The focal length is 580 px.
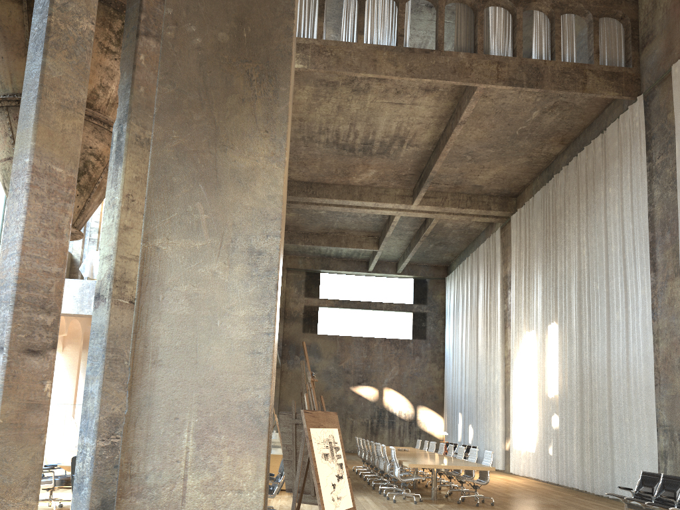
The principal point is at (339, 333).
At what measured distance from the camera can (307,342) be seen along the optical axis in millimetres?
28374

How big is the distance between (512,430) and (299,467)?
14.0 m

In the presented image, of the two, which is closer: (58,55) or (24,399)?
(24,399)

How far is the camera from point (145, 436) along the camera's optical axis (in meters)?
4.38

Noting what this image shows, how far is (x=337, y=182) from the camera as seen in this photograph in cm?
1952

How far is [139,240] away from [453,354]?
2191 centimetres

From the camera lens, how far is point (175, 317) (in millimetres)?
4529

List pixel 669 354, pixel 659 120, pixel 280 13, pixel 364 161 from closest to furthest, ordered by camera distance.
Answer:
pixel 280 13 → pixel 669 354 → pixel 659 120 → pixel 364 161

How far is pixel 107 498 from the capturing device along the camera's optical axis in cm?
544

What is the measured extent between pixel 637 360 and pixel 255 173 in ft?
33.7

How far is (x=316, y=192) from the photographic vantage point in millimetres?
19588

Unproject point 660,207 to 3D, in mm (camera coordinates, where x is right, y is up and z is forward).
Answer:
(6538, 2579, 11909)

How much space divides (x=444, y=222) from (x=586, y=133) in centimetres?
799

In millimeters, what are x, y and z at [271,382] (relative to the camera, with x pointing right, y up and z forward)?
(-531, -378, 4512)

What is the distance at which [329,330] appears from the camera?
57.4 meters

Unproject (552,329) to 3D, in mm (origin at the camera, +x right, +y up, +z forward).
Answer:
(5910, 117, 16256)

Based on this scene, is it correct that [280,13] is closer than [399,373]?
Yes

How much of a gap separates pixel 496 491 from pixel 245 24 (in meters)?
11.8

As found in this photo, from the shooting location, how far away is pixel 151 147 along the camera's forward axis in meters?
4.71

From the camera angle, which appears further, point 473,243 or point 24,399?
point 473,243

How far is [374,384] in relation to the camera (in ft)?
92.9

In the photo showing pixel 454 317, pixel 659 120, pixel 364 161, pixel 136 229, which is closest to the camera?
pixel 136 229

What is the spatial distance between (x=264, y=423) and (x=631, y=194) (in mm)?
11366
